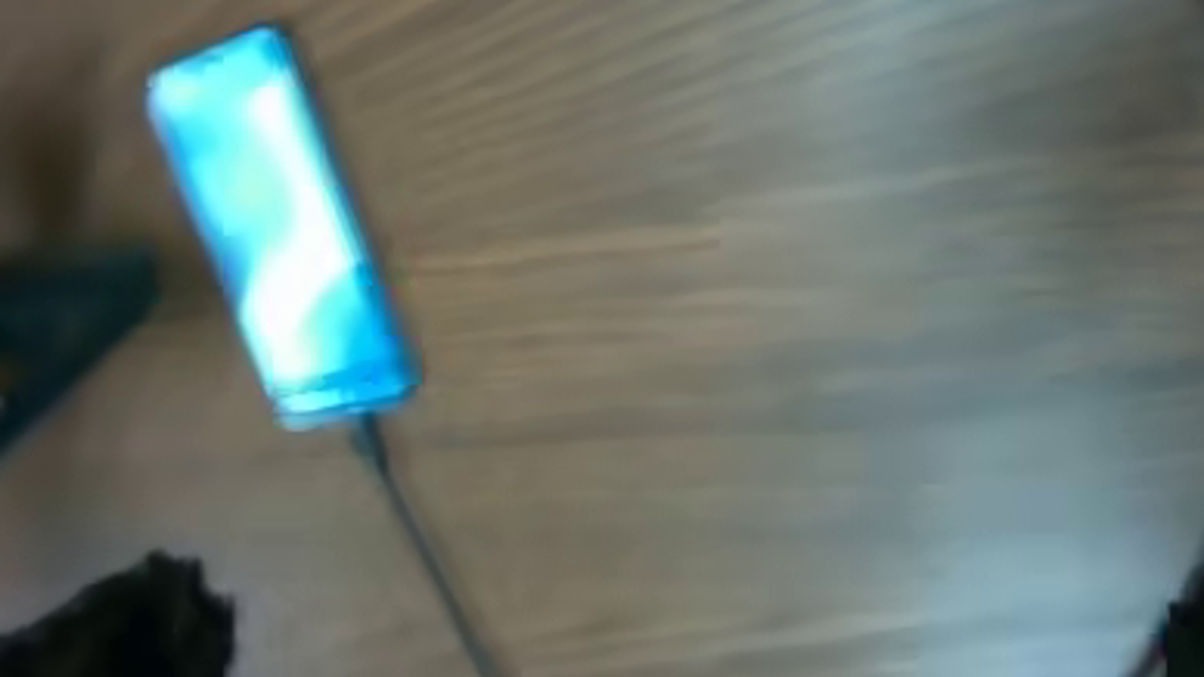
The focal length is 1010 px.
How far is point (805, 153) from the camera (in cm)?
33.5
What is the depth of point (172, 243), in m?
0.444
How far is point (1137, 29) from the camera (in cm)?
29.1
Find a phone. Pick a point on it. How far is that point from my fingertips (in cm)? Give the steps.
Where the fingertips would meet: pixel (709, 614), depth ≈ 9.5 cm
Phone: pixel (280, 271), depth ≈ 41.6 cm
Ahead = object depth − fingertip depth = 41.6 − 9.5 = 32.1 cm
Right of the fingertips ≈ -17.8 cm
Down from the fingertips ≈ -2.4 cm
Total distance = √(ahead² + right² + down²) = √(32.1² + (-17.8)² + (-2.4)²) = 36.8 cm
